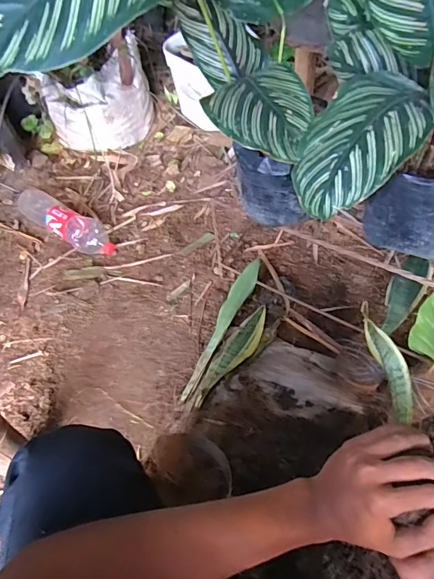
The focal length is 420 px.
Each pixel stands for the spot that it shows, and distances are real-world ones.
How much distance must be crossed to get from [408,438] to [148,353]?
0.65 metres

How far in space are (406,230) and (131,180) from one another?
0.86 metres

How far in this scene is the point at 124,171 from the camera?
4.200 ft

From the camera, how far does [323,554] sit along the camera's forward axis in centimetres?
67.0

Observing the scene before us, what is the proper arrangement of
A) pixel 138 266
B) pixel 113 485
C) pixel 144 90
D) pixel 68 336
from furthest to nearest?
pixel 144 90 > pixel 138 266 > pixel 68 336 > pixel 113 485

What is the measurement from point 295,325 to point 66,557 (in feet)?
2.28

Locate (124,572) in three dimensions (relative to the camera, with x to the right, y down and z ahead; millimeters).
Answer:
(-67, 206, 304)

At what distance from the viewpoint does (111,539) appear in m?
0.32

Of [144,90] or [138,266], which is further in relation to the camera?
[144,90]

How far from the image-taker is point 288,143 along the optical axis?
1.625 ft

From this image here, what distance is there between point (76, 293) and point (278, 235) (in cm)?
52.8

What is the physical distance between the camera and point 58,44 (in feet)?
1.23

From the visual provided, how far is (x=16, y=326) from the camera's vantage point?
3.269ft

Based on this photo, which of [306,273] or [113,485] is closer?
[113,485]

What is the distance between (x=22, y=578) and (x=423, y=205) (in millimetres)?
602

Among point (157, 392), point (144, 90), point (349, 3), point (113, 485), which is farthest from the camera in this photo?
point (144, 90)

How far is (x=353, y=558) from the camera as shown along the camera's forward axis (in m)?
0.67

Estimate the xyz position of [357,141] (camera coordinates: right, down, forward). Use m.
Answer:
(0.148, -0.156, 0.440)

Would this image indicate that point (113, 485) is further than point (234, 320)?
No

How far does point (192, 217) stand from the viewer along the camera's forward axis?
1162 millimetres

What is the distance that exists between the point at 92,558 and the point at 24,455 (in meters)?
0.14

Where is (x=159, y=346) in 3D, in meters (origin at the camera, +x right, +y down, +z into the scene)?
(-0.130, 0.130, 0.945)

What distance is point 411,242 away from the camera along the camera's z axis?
0.64 m
